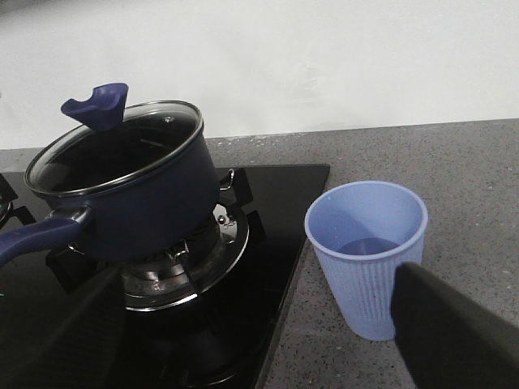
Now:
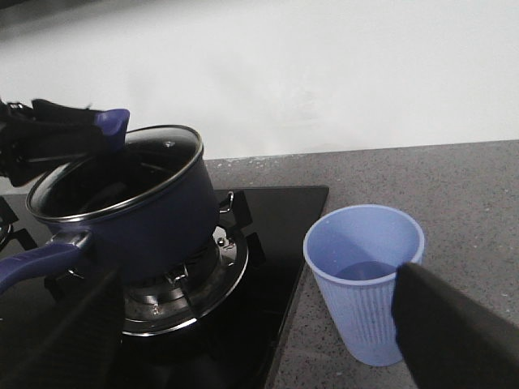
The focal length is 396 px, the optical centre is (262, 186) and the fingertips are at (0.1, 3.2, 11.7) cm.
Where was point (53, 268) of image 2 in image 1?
[52, 242]
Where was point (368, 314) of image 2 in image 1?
[369, 288]
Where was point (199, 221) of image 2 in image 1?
[198, 198]
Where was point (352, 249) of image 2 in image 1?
[354, 225]
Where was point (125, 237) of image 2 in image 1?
[124, 212]
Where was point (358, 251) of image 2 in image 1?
[360, 227]
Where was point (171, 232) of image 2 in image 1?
[171, 209]
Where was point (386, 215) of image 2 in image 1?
[389, 192]
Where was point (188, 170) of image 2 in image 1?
[188, 146]
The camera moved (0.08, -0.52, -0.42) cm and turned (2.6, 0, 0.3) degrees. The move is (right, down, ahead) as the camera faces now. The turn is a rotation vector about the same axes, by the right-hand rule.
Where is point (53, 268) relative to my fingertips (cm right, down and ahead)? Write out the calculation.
Same point in image 1: (52, 242)
Lens distortion: small
With the camera's turn undone = (52, 242) rotated by (-2.6, 0, -0.3) degrees = (51, 262)
Parallax in y = 262 - 268 = -6 px, too small to triangulate
Estimated depth ≈ 29.6 cm
Right of the camera = (x - centre x) * depth / focal length = (53 - 262) * 29.6 / 396 = -15.6 cm
Down from the camera = (y - centre y) * depth / focal length = (268 - 186) * 29.6 / 396 = 6.1 cm
From the fingertips = (right, down, depth) - fingertips = (-15.6, 6.1, 29.6) - (0.1, 3.2, 11.7) = (-15.7, 2.9, 17.9) cm
If I closed now, would that point be between the fingertips? no
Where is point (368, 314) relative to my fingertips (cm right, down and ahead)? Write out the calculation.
Same point in image 1: (369, 288)
Lens distortion: small
With the camera's turn undone = (369, 288) rotated by (-2.6, 0, -0.3) degrees = (371, 307)
Parallax in y = 307 - 314 = -7 px, too small to triangulate
Estimated depth ≈ 26.7 cm
Right of the camera = (x - centre x) * depth / focal length = (368 - 262) * 26.7 / 396 = 7.1 cm
Down from the camera = (y - centre y) * depth / focal length = (314 - 186) * 26.7 / 396 = 8.6 cm
From the fingertips = (right, down, depth) - fingertips = (7.1, 8.6, 26.7) - (0.1, 3.2, 11.7) = (7.0, 5.4, 15.0) cm
If I closed now, would that point be between the fingertips? no
